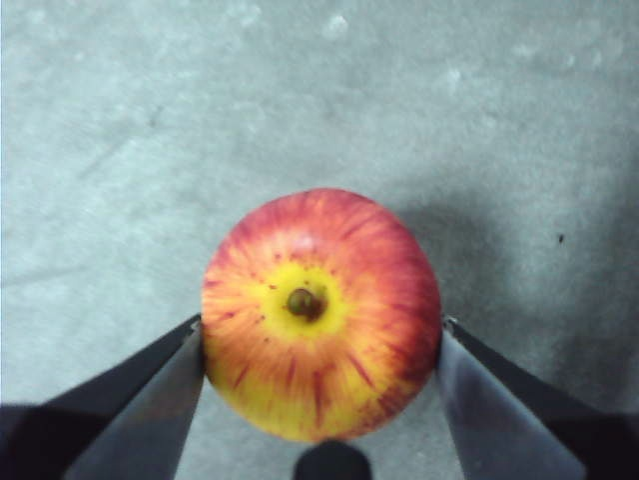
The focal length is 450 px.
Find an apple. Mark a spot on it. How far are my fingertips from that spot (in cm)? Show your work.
Where the fingertips would meet: pixel (326, 325), depth ≈ 13.4 cm
Apple: pixel (322, 324), depth ≈ 11.1 cm
Ahead = object depth - fingertip depth = 11.1 - 13.4 = -2.3 cm
Right of the fingertips ≈ -0.1 cm
Down from the fingertips ≈ -0.5 cm
Distance = √(ahead² + right² + down²) = √((-2.3)² + (-0.1)² + (-0.5)²) = 2.4 cm
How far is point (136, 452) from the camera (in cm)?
8.5
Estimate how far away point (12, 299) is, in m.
0.26
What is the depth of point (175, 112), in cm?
26.6
